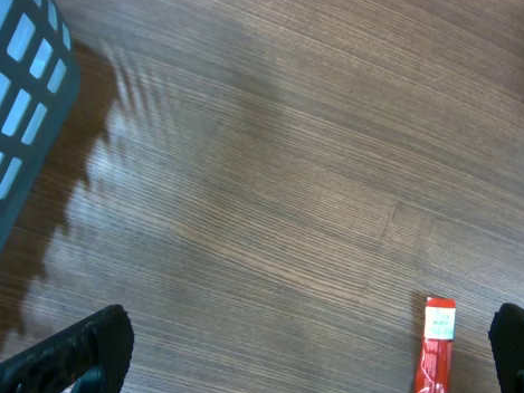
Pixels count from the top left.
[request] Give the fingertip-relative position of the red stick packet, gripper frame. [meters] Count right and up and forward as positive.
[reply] (0.104, -0.183, 0.143)
